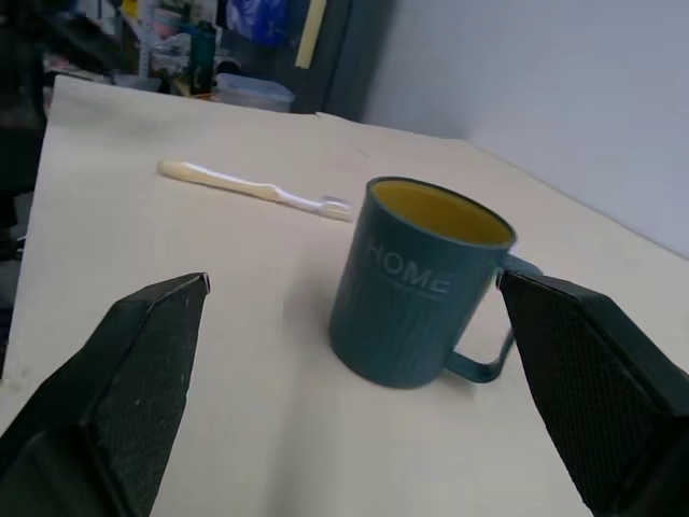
As seen in the photo, which lies farther from the camera: the surface at 405,291 or the surface at 263,348?

surface at 263,348

Which is closer to where the photo was taken from, the surface at 412,429 or the surface at 542,318?

surface at 542,318

Which is closest to the camera between the surface at 319,420 and the surface at 306,348?

surface at 319,420

does the surface at 42,261 exceed 30 centimeters in distance from the camera
(Y/N)

N

Give an estimate of the distance between the surface at 542,318 and the surface at 263,348. Answer in centimetres.

16.7

